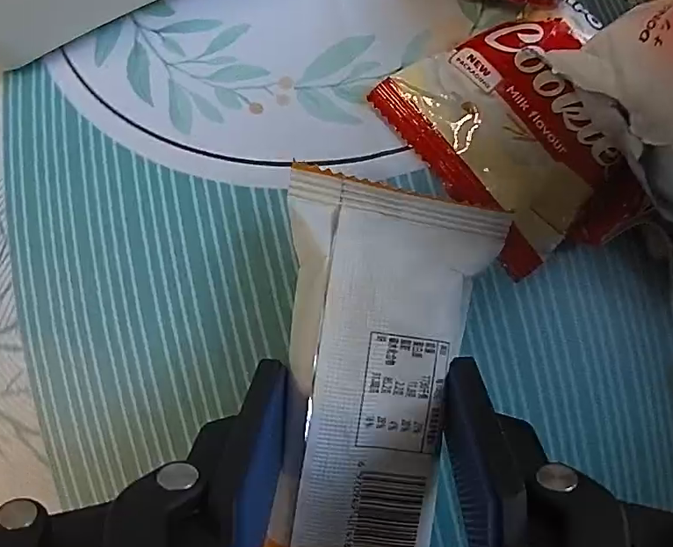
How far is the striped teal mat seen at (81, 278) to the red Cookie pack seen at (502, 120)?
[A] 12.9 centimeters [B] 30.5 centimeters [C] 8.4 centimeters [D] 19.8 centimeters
[A] 12.9 centimeters
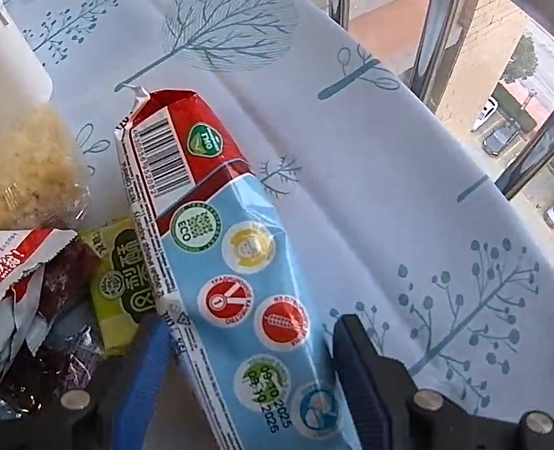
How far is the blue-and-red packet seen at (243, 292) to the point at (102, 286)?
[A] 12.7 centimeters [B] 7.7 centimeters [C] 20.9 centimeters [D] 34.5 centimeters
[B] 7.7 centimeters
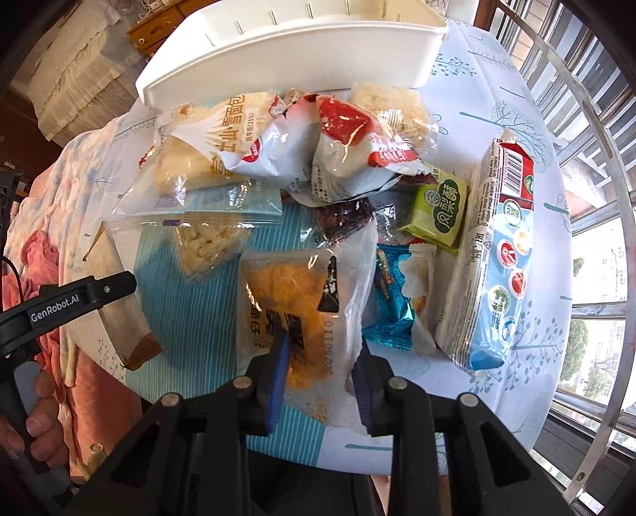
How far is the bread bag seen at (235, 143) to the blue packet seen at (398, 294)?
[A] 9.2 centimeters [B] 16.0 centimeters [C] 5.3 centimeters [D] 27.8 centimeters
[B] 16.0 centimeters
